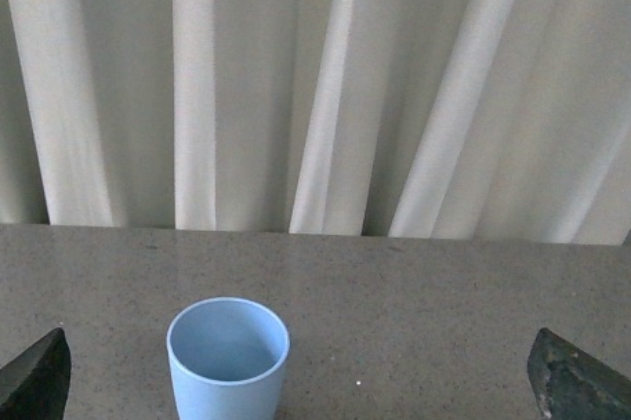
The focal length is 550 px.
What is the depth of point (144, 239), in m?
0.643
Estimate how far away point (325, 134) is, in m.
0.574
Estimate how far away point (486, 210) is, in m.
0.658
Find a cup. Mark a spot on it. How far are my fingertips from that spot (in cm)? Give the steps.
Where the fingertips would meet: pixel (290, 349), depth ≈ 10.2 cm
Cup: pixel (225, 341), depth ≈ 40.4 cm
Forward = object depth - fingertip depth = 40.4 - 10.2 = 30.2 cm
Right of the fingertips ≈ -2.1 cm
Down from the fingertips ≈ 5.8 cm
Distance = √(forward² + right² + down²) = √(30.2² + (-2.1)² + 5.8²) = 30.8 cm
